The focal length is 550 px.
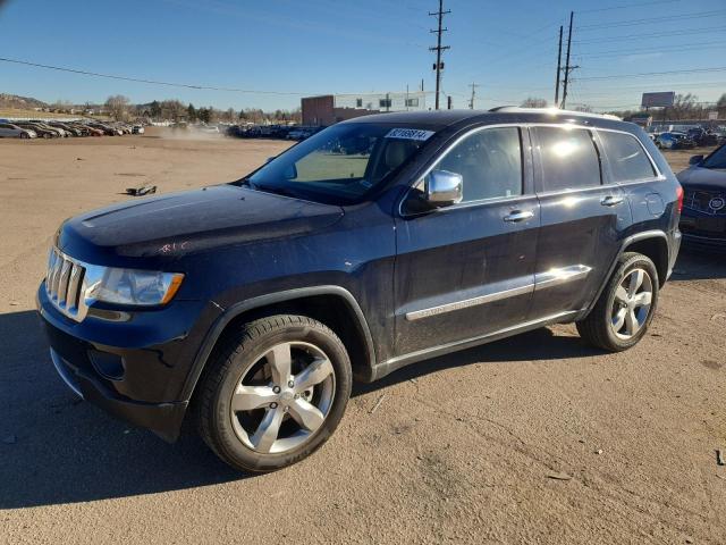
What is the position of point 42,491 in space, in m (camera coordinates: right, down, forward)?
(-1.58, 1.08, 2.71)

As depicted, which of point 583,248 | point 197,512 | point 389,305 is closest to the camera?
point 197,512

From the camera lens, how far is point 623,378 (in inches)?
161

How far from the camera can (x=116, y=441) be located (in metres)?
3.13

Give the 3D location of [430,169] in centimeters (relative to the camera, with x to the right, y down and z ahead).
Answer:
(40, -61, 329)

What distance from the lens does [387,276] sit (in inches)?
120

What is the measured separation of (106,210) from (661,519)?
11.2 feet

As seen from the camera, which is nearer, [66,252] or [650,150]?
[66,252]

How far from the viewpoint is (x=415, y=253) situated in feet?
10.3

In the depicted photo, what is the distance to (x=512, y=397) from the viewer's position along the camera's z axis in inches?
148

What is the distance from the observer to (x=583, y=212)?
3.96m

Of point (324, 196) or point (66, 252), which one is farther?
point (324, 196)

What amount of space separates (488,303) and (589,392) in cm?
107

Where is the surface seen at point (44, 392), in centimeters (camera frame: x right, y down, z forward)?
(-208, 78, 359)

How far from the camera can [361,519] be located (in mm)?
2570

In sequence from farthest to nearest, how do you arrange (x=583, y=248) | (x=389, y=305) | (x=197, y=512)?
(x=583, y=248) → (x=389, y=305) → (x=197, y=512)

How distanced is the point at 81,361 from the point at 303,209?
136 centimetres

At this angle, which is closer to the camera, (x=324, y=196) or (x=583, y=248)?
(x=324, y=196)

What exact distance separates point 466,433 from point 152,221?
216cm

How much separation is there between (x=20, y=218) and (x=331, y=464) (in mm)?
8914

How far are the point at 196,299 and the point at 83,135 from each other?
65.5 metres

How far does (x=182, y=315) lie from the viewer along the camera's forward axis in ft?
8.16

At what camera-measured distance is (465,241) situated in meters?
3.33
